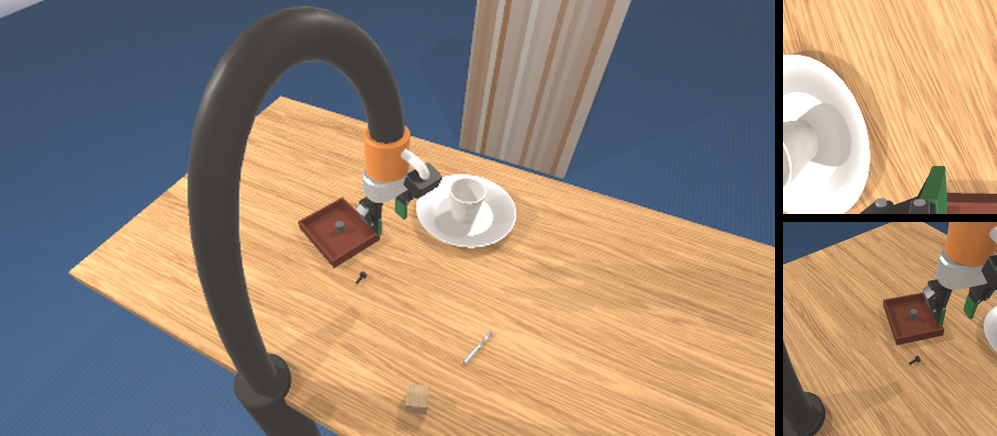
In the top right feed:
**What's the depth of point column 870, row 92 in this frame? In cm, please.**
30.3 cm.

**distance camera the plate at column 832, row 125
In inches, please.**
12.6 in.

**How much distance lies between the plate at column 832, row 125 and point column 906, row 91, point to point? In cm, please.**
10.0 cm.

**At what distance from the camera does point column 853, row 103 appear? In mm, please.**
286 mm.

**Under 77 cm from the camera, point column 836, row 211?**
Yes.

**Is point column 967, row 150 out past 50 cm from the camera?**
No.

